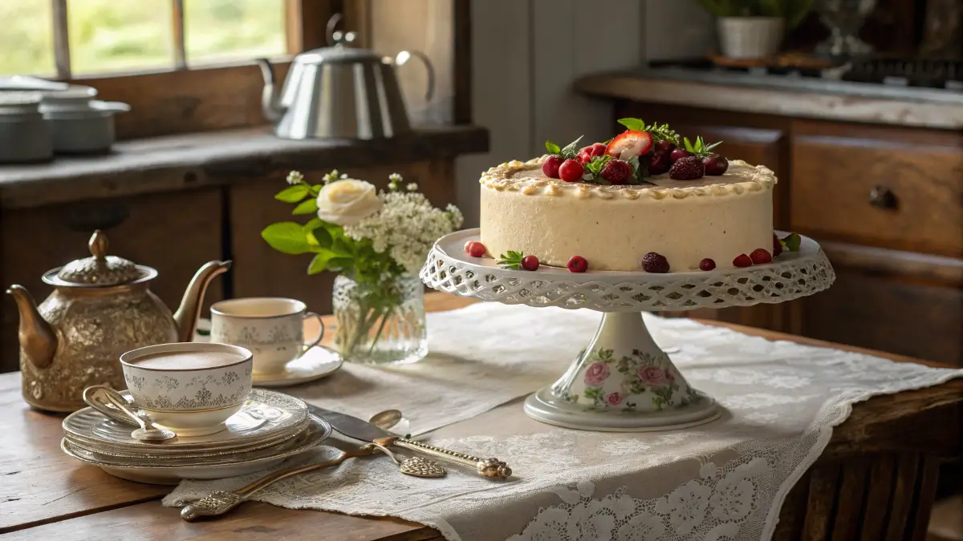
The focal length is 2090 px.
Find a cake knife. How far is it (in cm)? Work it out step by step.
Location: (410, 445)
Opposite edges: (308, 408), (510, 474)
Span in pixels = √((510 - 308)² + (474 - 408)²) = 213 px
Real span ≈ 16.3 cm
Distance = focal length × real span / span in pixels = 2090 × 16.3 / 213 = 159.9 cm
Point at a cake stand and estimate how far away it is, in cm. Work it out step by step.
Location: (623, 333)
Opposite edges: (424, 281), (825, 287)
Span in pixels = √((825 - 424)² + (287 - 281)²) = 401 px
Real span ≈ 32.0 cm
Distance = focal length × real span / span in pixels = 2090 × 32.0 / 401 = 166.8 cm
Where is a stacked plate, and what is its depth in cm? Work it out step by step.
Location: (197, 454)
Opposite edges: (67, 453), (331, 431)
Span in pixels = √((331 - 67)² + (453 - 431)²) = 265 px
Real span ≈ 19.5 cm
Distance = focal length × real span / span in pixels = 2090 × 19.5 / 265 = 153.8 cm
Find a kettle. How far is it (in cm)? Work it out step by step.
Location: (340, 92)
Opposite edges: (261, 98), (432, 85)
Span in pixels = √((432 - 261)² + (98 - 85)²) = 171 px
Real span ≈ 21.4 cm
Distance = focal length × real span / span in pixels = 2090 × 21.4 / 171 = 261.6 cm
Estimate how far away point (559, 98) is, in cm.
299.9
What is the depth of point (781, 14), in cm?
306.7
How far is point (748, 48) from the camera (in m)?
3.038
